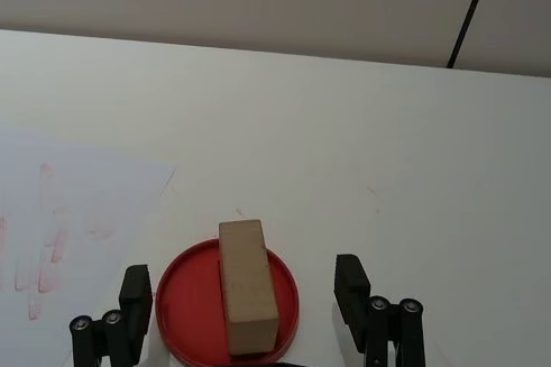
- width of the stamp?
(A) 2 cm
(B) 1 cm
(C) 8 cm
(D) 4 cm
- (A) 2 cm
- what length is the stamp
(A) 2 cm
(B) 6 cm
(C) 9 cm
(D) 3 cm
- (B) 6 cm
